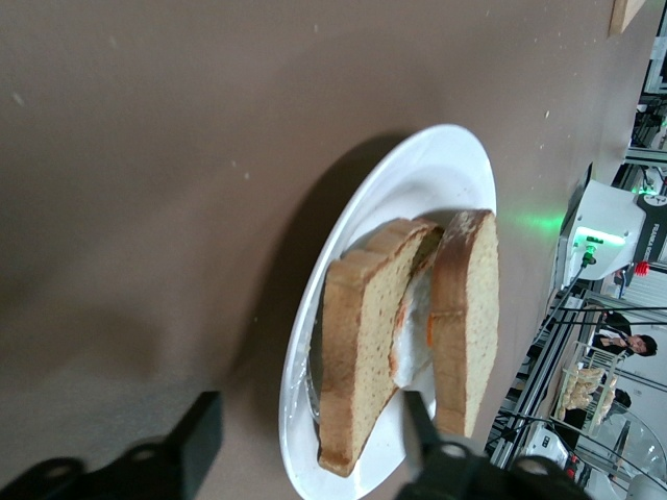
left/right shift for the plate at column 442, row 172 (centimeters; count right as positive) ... 7.0
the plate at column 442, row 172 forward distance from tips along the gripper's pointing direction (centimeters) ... 7.5
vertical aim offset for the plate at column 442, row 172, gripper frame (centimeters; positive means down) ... -10.3
